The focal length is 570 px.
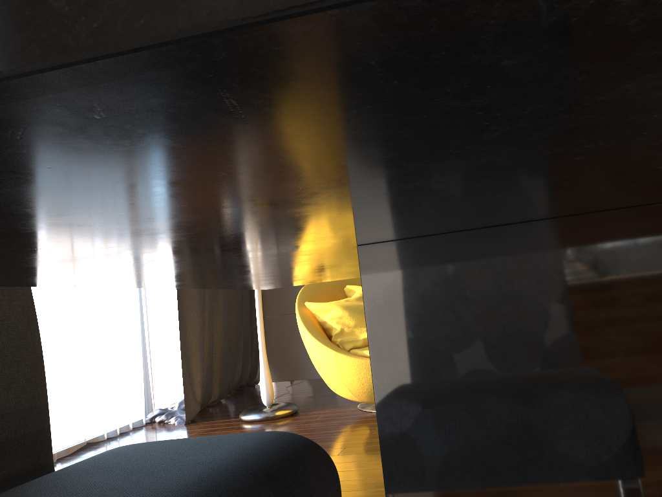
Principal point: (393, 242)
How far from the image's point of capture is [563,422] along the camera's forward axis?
1.78 ft

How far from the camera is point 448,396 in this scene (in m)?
0.57

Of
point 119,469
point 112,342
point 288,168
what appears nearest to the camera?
point 288,168

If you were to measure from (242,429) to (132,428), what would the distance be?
109cm

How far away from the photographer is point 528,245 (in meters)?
0.56

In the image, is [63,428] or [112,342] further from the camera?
[112,342]

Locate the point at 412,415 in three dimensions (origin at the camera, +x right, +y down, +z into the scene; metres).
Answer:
(0.02, 0.17, 0.57)

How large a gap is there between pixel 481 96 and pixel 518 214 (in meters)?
0.32

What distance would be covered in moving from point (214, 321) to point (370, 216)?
192 inches

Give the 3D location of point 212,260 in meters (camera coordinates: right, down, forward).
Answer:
(-0.18, 0.02, 0.57)

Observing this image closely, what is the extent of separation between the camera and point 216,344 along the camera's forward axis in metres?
4.96

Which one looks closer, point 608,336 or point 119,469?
point 608,336

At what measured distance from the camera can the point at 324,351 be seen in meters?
3.40

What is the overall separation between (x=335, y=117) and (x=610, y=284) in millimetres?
424

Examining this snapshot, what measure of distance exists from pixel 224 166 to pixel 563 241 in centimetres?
40

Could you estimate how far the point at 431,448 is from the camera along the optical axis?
1.85 feet

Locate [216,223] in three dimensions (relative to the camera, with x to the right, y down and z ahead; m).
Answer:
(-0.12, -0.01, 0.37)

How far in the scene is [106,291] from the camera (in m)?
3.95

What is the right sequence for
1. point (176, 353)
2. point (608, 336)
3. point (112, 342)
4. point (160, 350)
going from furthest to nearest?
point (176, 353)
point (160, 350)
point (112, 342)
point (608, 336)

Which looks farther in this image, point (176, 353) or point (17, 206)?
point (176, 353)

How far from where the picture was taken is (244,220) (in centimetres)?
37

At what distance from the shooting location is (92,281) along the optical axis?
63 centimetres

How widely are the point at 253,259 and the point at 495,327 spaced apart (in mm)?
263
